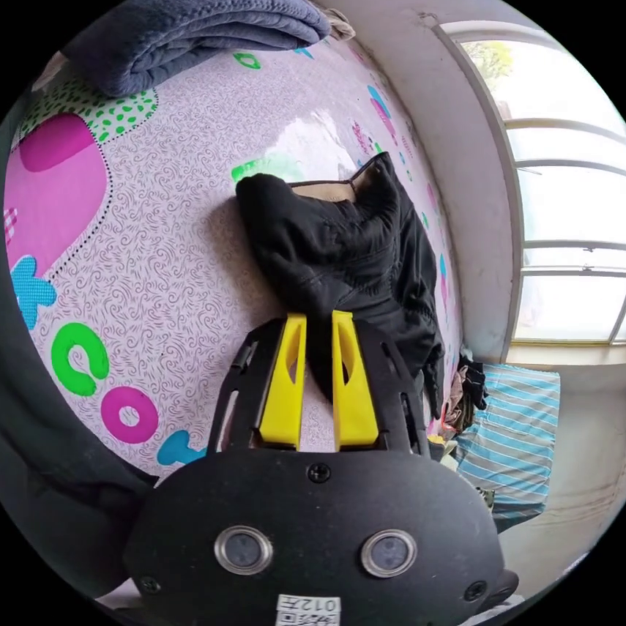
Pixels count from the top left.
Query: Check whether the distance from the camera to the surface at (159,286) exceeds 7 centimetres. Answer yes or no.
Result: Yes.
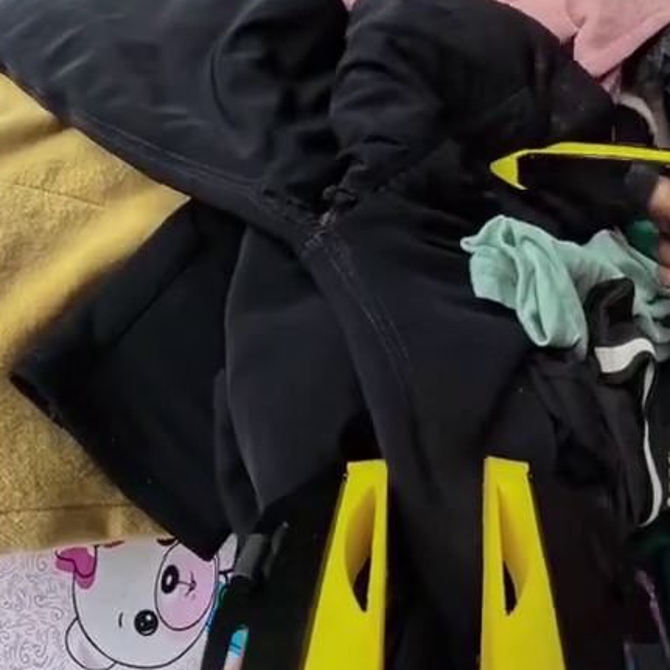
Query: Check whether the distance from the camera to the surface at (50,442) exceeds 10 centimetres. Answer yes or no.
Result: Yes.
